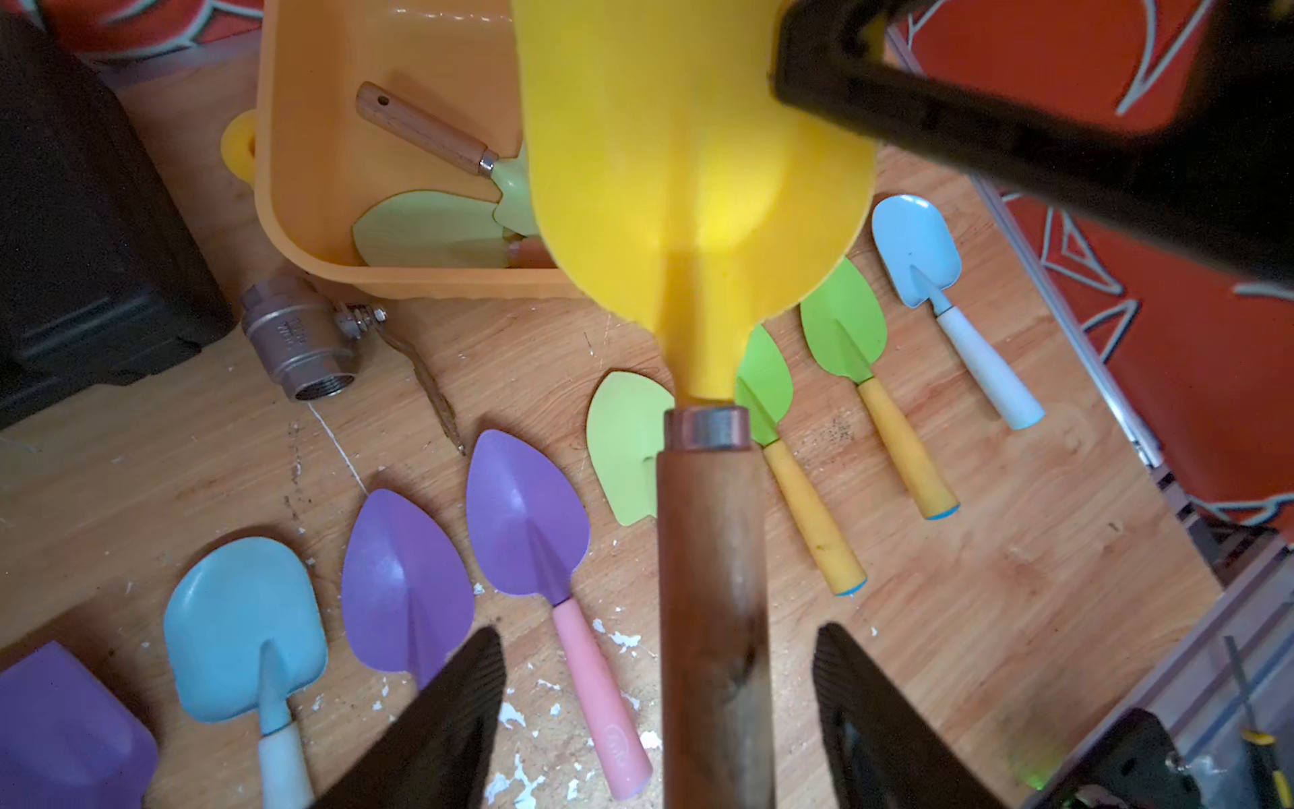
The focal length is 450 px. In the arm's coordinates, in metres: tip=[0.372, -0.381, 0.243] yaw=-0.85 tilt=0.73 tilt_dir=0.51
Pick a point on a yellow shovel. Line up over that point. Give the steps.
Yellow shovel: at (703, 195)
Going straight down, the gripper lands at: (655, 647)
Error right in the image ≈ 0.009 m
Error up in the image ≈ 0.094 m
Image right, in the arm's axes = (cos(yaw), sin(yaw)) = (cos(-0.85), sin(-0.85)) = (0.660, -0.751)
Image up, in the arm's axes = (-sin(yaw), cos(yaw)) = (0.751, 0.660)
Move = error right × image right + error up × image up = 0.009 × (0.660, -0.751) + 0.094 × (0.751, 0.660) = (0.077, 0.055) m
Target = tip + move = (0.372, -0.381) + (0.077, 0.055) = (0.449, -0.326) m
Distance to move = √(0.077² + 0.055²) = 0.095 m
Lined up before the move (within 0.02 m)? 0.095 ≥ 0.02, so no
